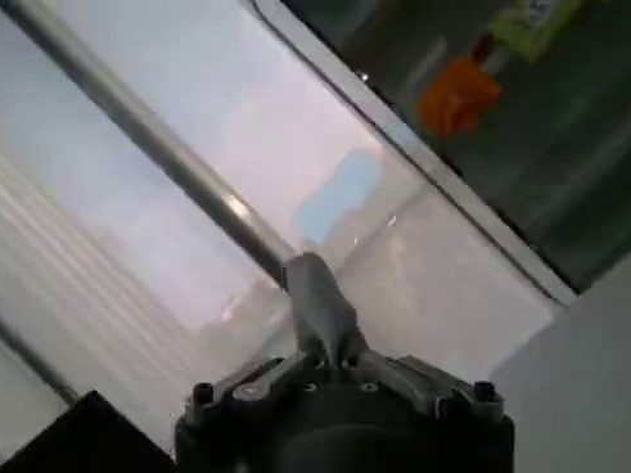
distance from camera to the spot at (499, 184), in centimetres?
143.3
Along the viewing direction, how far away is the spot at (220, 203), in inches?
71.9
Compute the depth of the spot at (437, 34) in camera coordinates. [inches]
56.5
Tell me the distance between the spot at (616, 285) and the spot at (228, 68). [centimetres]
156.4
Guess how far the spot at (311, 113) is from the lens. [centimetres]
169.7
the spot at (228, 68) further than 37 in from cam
Yep
